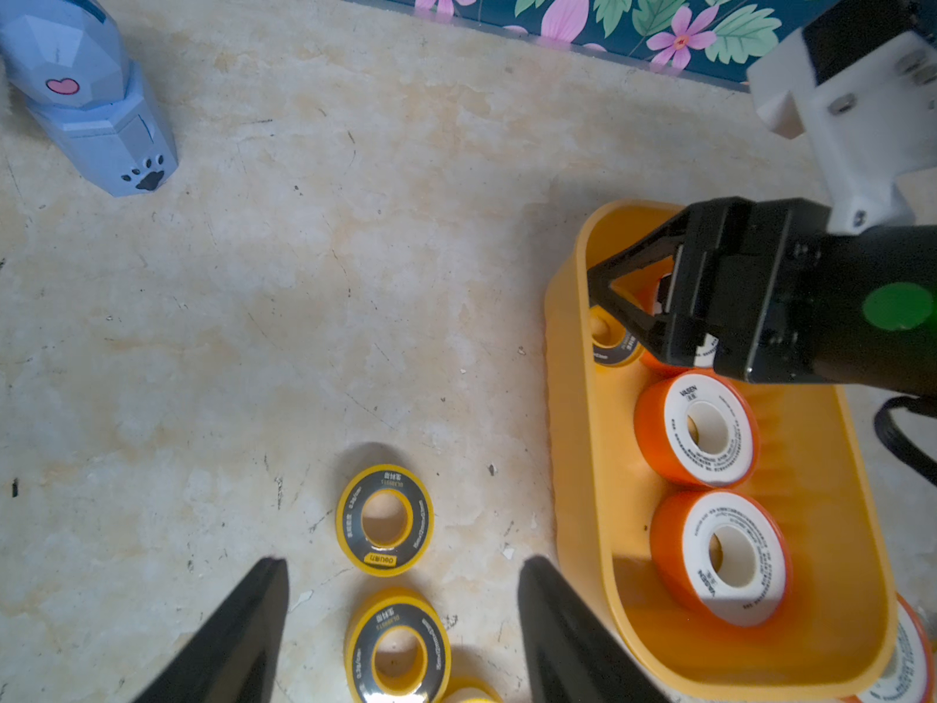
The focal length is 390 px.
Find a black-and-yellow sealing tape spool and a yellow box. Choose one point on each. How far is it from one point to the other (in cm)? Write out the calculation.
Black-and-yellow sealing tape spool: pixel (390, 558), depth: about 21.1 cm
Yellow box: pixel (820, 650), depth: about 19.5 cm
Difference across the image: about 21.8 cm
Depth difference = 21.1 - 19.5 = 1.6 cm
Distance = sqrt(difference across the image^2 + depth difference^2) = sqrt(21.8^2 + 1.6^2) = 21.9 cm
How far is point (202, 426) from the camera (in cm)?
23.0
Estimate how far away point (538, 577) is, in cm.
8.8
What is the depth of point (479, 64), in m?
0.352
